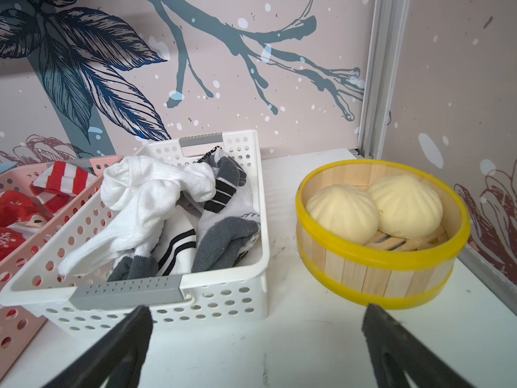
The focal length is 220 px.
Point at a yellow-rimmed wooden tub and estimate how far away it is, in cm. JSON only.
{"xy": [394, 272], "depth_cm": 17.7}
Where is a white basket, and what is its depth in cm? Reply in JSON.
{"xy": [223, 295], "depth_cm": 17.8}
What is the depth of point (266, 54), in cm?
43.7
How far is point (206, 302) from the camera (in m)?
0.181
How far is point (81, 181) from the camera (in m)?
0.350
